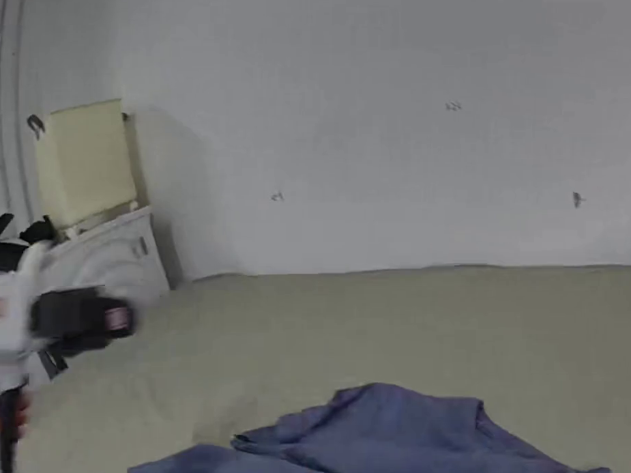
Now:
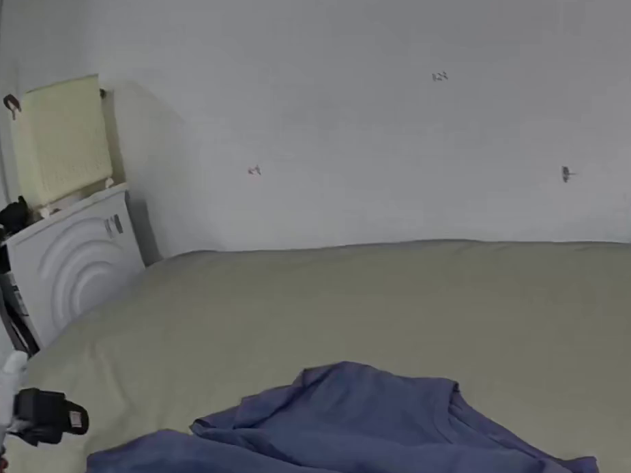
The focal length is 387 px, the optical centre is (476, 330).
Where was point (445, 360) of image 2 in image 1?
[471, 381]
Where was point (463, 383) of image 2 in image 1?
[487, 401]
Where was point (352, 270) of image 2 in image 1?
[375, 295]
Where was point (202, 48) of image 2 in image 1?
[223, 77]
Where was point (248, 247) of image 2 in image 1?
[271, 271]
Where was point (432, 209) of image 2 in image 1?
[450, 235]
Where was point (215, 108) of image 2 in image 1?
[237, 136]
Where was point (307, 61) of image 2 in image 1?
[327, 92]
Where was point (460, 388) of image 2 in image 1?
[485, 406]
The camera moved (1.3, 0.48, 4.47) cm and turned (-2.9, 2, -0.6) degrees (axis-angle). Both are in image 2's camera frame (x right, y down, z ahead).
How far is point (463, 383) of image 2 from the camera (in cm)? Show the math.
Same point in image 1: (487, 401)
Lens distortion: small
Without the rotation = (487, 401) rotated by (2.9, -2, 0.6) degrees = (473, 381)
Parallax in x = 473 − 463 = 10 px
Pixels from centre = 473 − 476 = -3 px
Depth = (focal length × move right − pixels from centre × move ahead) ÷ parallax = (387 × 1.3 − (-3) × 4.47) ÷ 10 = (503.1 − (-13.41)) ÷ 10 = 516.51 ÷ 10 = 51.7 cm
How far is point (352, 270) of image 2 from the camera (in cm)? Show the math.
Same point in image 1: (375, 295)
Lens distortion: small
Without the rotation = (375, 295) rotated by (2.9, -2, 0.6) degrees = (360, 274)
Parallax in x = 360 − 352 = 8 px, too small to triangulate
Estimated depth ≈ 90.0 cm
